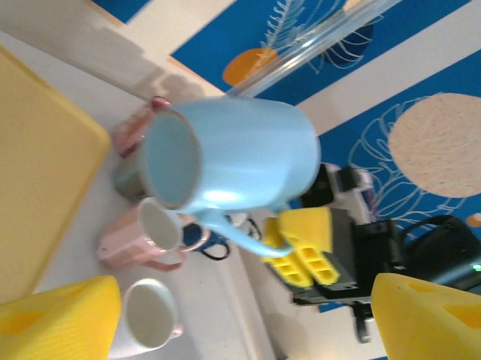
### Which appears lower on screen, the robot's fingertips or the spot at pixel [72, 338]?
The spot at pixel [72, 338] is lower in the image.

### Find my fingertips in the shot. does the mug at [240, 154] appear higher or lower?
The mug at [240, 154] is higher in the shot.

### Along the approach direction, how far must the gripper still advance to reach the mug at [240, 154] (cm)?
Something like 8.5 centimeters.

